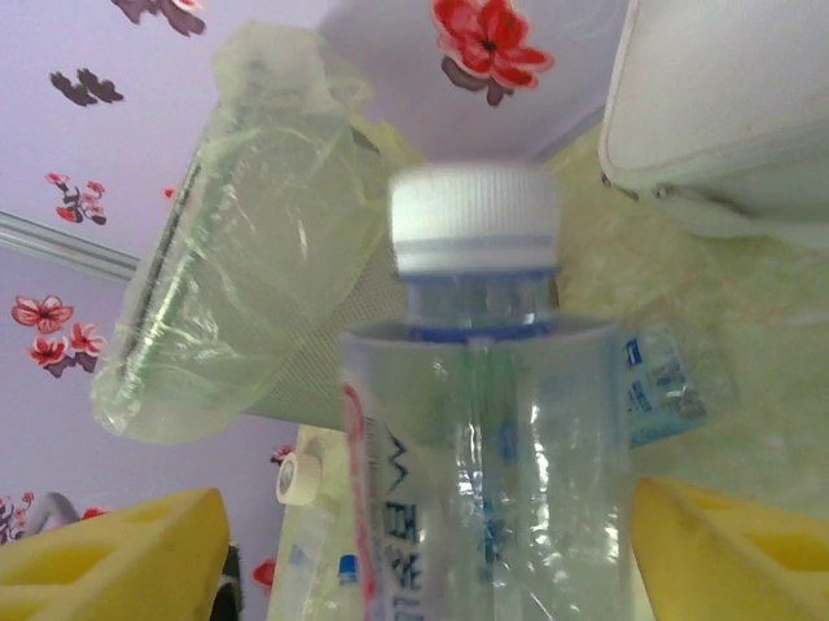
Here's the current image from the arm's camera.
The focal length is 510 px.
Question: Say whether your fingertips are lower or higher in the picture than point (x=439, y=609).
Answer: higher

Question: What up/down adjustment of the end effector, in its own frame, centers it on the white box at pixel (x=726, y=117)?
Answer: up 57 millimetres

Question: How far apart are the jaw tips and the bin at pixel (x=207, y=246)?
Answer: 192 millimetres

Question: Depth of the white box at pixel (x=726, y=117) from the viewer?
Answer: 239 millimetres

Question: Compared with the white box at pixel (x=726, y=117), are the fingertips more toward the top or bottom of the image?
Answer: bottom

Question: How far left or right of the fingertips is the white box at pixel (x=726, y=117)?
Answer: right 145 millimetres

